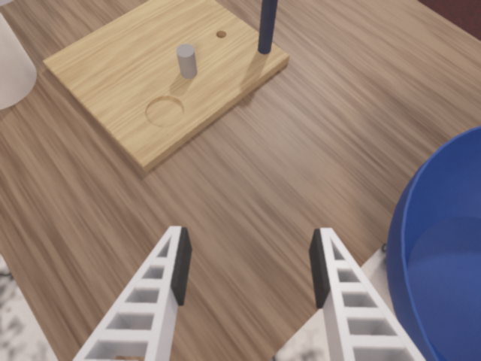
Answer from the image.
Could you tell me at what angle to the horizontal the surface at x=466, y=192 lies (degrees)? 49 degrees
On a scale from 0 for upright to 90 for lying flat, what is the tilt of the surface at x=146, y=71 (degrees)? 90 degrees
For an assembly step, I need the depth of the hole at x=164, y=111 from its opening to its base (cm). 0.3 centimetres
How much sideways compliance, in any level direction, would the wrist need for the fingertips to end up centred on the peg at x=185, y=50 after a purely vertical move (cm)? 17.5 centimetres
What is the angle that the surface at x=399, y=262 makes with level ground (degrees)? 89 degrees
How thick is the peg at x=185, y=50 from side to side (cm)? 1.5 centimetres
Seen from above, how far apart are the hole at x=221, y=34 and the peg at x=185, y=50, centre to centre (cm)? 5.4 centimetres
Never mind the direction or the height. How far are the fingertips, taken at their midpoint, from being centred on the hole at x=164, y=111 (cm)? 14.2 centimetres
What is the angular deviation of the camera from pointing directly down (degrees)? 25 degrees
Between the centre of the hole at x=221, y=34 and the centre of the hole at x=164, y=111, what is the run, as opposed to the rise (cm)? 9.8 centimetres
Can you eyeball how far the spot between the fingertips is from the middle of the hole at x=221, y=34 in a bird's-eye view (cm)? 21.6 centimetres
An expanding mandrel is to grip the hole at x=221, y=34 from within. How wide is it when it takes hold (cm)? 1.0 centimetres
